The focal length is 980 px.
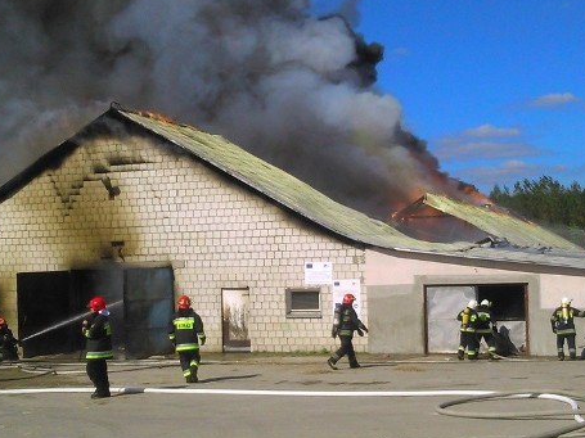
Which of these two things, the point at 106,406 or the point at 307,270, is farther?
the point at 307,270

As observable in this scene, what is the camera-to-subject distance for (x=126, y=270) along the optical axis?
22977 millimetres

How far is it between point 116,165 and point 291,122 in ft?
38.1

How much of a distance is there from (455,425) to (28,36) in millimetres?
26870

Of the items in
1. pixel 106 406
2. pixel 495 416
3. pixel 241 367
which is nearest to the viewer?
pixel 495 416

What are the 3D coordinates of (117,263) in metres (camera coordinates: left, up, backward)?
(4.17, -1.07, -23.16)

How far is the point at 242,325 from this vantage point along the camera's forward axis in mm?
22373

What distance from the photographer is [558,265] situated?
2003 centimetres

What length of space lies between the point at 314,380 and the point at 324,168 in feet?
59.8

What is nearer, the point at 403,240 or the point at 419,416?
the point at 419,416

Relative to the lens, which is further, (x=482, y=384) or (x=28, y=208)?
(x=28, y=208)

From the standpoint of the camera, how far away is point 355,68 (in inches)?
1511

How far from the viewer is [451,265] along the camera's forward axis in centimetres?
2077

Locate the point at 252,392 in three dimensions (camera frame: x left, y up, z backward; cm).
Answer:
(60, -263, -1473)

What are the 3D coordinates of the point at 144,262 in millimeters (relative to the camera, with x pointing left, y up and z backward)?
(3486, -1030, -22915)

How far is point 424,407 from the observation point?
1234 cm

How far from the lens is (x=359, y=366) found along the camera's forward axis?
61.5ft

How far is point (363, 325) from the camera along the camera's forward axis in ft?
63.9

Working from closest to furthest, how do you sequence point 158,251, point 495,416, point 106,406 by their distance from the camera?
point 495,416 < point 106,406 < point 158,251

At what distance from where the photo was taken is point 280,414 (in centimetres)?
1217

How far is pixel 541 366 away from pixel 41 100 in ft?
60.5

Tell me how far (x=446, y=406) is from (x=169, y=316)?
11851mm

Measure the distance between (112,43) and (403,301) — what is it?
17.4m
